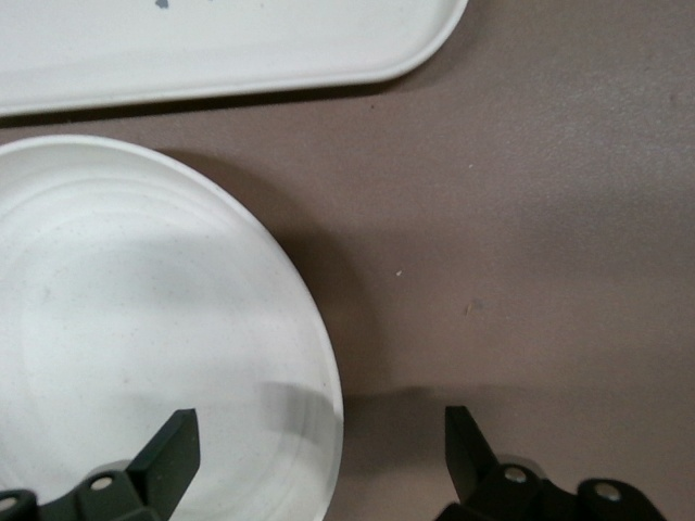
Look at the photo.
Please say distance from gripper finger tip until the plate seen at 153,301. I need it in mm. 85 mm
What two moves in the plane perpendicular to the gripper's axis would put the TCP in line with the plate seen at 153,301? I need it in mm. 72 mm left, 42 mm up
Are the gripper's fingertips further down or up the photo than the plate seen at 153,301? down
